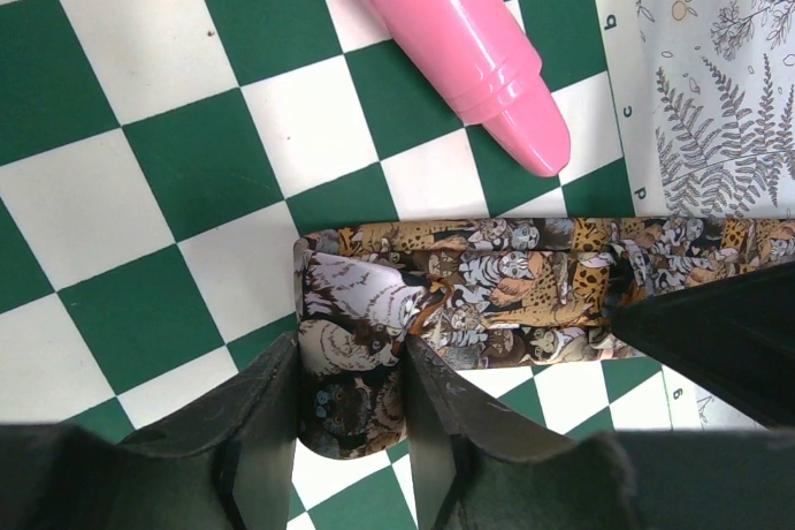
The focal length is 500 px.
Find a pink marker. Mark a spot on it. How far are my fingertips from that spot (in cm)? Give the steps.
Where the fingertips would meet: pixel (351, 344), depth ≈ 14.9 cm
Pink marker: pixel (463, 40), depth ≈ 14.8 cm
Forward = object depth - fingertip depth = 14.8 - 14.9 = -0.1 cm
Right of the fingertips ≈ 3.3 cm
Down from the fingertips ≈ -9.1 cm
Distance = sqrt(forward^2 + right^2 + down^2) = sqrt((-0.1)^2 + 3.3^2 + (-9.1)^2) = 9.7 cm
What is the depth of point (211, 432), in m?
0.075
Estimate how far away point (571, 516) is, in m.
0.037
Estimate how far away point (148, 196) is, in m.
0.149
